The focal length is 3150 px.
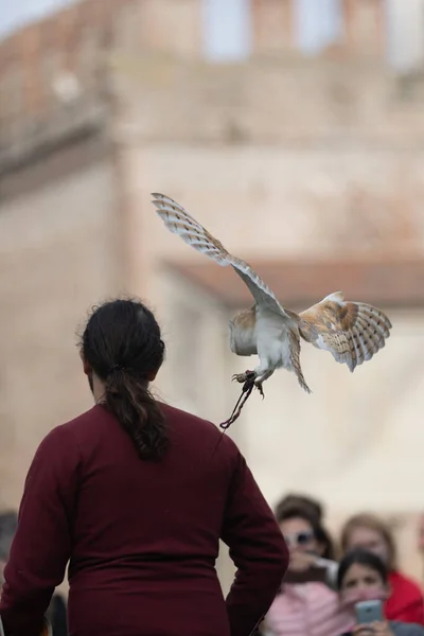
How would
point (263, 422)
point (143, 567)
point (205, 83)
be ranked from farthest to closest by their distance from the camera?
point (205, 83) → point (263, 422) → point (143, 567)

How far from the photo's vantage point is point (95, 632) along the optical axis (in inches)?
239

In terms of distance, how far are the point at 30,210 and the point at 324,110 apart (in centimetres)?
327

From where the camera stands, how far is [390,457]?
2459cm

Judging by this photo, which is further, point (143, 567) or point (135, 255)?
point (135, 255)

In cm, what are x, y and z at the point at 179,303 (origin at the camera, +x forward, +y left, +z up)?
(2672, 27, 12)

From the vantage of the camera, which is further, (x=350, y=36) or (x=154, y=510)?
(x=350, y=36)

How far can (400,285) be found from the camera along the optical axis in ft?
82.7

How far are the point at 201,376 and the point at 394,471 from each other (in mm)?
1900

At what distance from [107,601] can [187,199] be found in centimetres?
2260

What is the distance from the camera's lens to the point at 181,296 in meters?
26.9

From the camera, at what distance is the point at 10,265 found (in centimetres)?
3117

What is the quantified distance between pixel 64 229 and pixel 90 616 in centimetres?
2422

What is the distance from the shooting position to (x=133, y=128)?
29125 mm

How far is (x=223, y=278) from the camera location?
25.4 meters

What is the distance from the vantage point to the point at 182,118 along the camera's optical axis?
29.0 m

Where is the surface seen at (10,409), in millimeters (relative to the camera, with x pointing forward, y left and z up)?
(30578, 1959, -889)

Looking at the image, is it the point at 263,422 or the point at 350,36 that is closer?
the point at 263,422

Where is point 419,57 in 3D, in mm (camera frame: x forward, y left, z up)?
(32344, -2126, 2670)

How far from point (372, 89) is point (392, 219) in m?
1.30

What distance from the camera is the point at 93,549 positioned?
6.15 metres

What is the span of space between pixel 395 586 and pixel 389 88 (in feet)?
62.0

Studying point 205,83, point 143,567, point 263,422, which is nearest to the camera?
point 143,567
